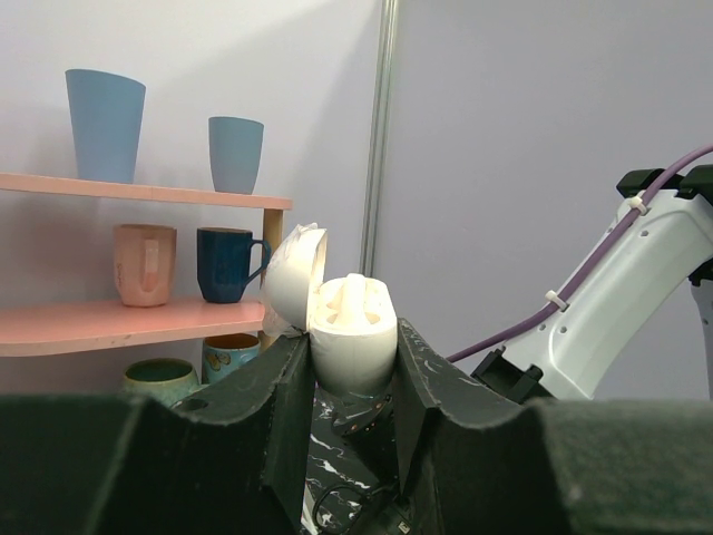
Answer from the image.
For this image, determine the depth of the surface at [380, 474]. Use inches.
12.1 inches
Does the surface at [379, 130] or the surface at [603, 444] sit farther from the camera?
the surface at [379, 130]
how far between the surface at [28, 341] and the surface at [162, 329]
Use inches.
5.1 inches
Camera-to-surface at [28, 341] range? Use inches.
17.2 inches
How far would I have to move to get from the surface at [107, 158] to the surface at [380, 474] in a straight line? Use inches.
19.1 inches
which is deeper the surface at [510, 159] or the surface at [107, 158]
the surface at [510, 159]
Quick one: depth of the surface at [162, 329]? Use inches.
20.5 inches
